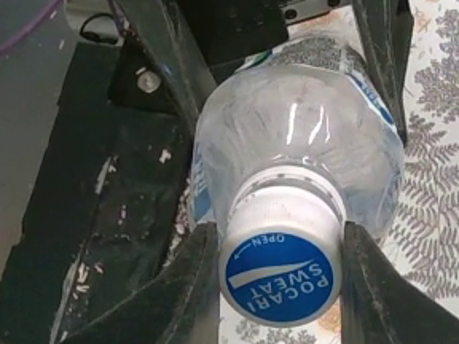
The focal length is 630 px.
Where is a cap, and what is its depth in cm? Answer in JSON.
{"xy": [286, 223], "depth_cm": 13.5}
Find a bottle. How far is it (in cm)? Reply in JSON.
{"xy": [300, 155], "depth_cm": 16.4}
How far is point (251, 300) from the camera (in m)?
0.14
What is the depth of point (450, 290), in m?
0.47
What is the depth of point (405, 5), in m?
0.27
